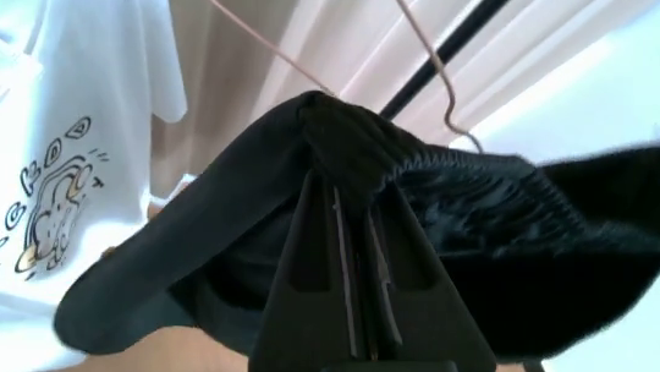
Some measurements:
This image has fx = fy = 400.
(1) Need the closer of the point at (x=499, y=89) and the point at (x=207, y=77) to the camera.
Solution: The point at (x=207, y=77), by the look of it.
(2) does the point at (x=512, y=53) sit further than 300 centimeters away from the lens
Solution: No.
(3) How far is the point at (x=359, y=135) to the point at (x=207, y=77), in centimeters?
Solution: My estimate is 79 centimeters.
(4) how far apart the point at (x=383, y=59) and the point at (x=512, y=53)
(Unit: centimeters)
Solution: Just about 41 centimeters.
(5) Which is farther away in this picture, the point at (x=135, y=142) or the point at (x=236, y=111)?
Solution: It would be the point at (x=236, y=111).
(6) In this picture, how far from the camera is the point at (x=383, y=59), in centimeters?
Solution: Maybe 92 centimeters.
(7) camera to the point at (x=359, y=135) distance pls
(Unit: centimeters)
Solution: Around 11 centimeters.
